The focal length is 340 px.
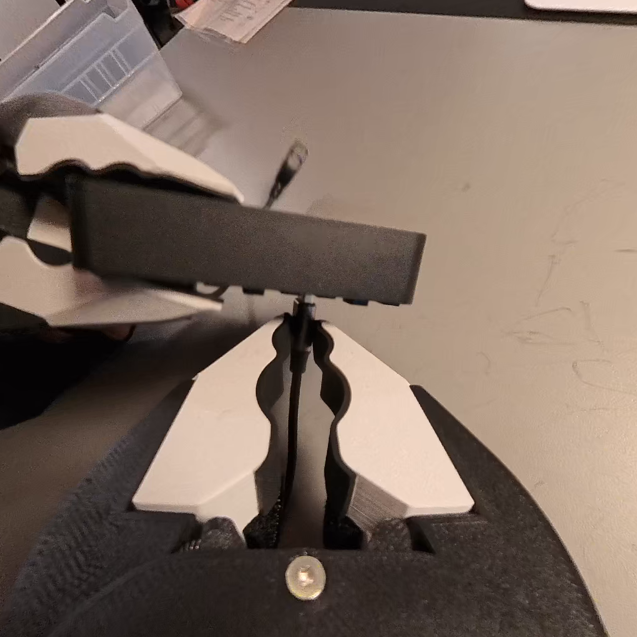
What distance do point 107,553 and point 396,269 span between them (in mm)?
102

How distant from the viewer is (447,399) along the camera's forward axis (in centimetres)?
16.6

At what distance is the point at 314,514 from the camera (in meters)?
0.16

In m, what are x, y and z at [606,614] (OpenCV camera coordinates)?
(0.101, 0.104, 0.112)

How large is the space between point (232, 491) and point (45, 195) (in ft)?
0.52

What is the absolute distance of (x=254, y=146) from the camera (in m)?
0.34

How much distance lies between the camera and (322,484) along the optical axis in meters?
0.17

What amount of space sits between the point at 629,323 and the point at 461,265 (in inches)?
3.13

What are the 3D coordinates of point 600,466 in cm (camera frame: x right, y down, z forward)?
(11.3, 6.0, 13.4)

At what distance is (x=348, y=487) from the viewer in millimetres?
68

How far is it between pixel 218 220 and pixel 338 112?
0.27 metres

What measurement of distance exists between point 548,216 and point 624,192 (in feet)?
0.11

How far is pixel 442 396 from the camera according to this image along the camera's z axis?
0.551ft

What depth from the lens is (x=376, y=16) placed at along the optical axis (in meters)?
0.38

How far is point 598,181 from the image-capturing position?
19.7cm

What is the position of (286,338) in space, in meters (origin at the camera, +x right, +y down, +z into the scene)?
(-0.012, 0.009, 0.128)

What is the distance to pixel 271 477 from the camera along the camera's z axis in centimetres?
7.1

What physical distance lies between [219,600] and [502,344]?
167 millimetres
